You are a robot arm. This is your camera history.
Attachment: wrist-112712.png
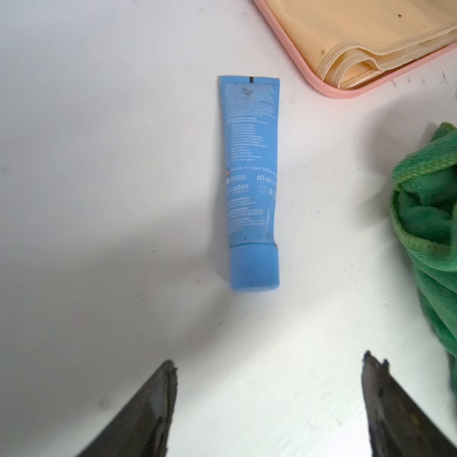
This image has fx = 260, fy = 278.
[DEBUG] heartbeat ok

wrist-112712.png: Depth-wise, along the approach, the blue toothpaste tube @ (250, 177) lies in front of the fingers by 4 inches.
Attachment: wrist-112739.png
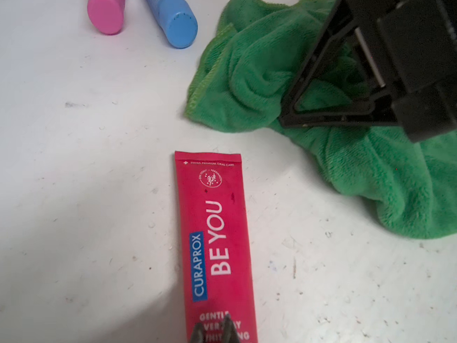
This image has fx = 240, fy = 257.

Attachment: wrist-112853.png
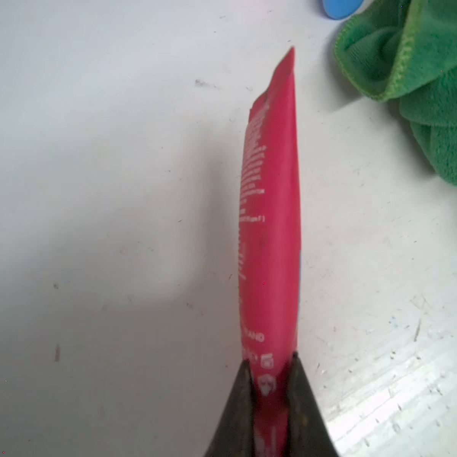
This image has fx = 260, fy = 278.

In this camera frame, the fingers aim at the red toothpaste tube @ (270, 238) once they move up.
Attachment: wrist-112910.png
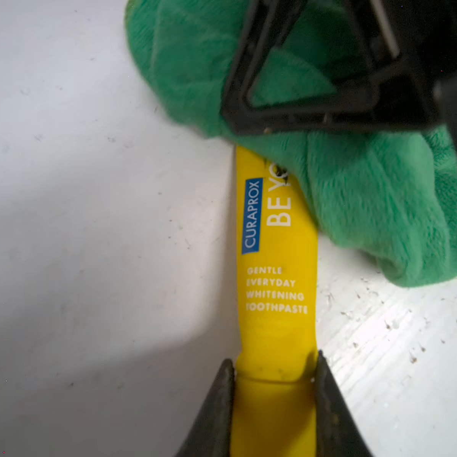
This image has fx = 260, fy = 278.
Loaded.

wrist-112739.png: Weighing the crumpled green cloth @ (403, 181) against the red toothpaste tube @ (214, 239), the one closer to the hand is the red toothpaste tube.
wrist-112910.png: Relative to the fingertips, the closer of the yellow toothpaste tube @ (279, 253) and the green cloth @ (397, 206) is the yellow toothpaste tube.
